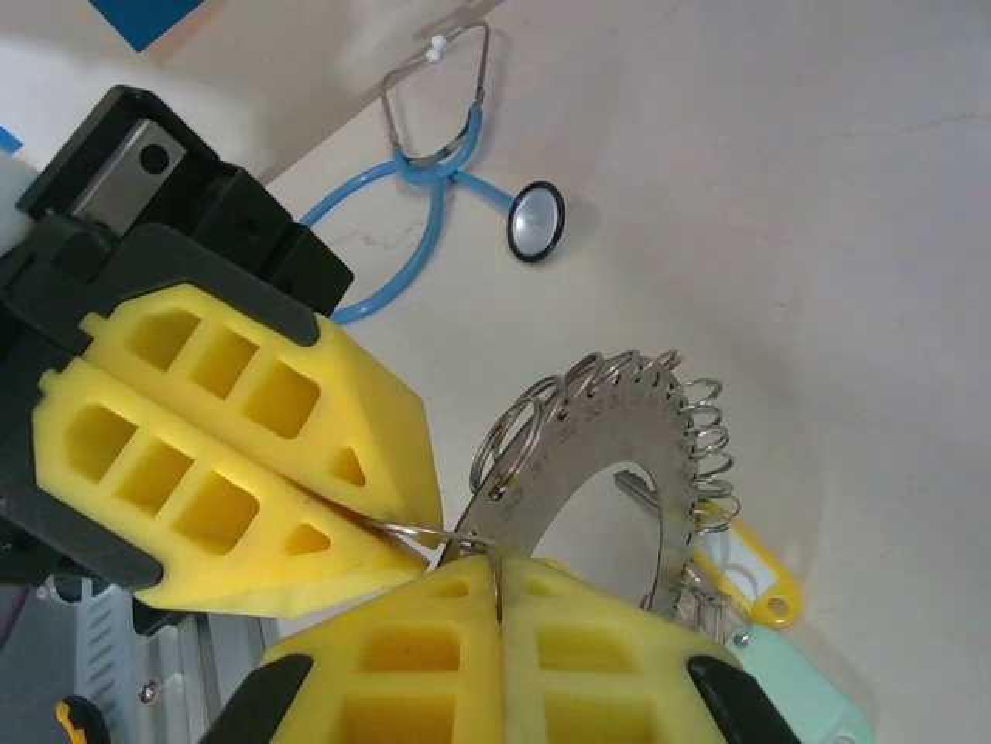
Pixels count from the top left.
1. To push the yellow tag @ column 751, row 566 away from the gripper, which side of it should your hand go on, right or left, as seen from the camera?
Left
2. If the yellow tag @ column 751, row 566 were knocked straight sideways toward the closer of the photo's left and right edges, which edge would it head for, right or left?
Right
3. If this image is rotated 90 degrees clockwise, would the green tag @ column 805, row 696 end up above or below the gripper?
Below
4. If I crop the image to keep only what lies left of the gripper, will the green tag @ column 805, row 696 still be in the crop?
No
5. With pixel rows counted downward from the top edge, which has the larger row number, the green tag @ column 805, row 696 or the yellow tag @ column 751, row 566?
The green tag
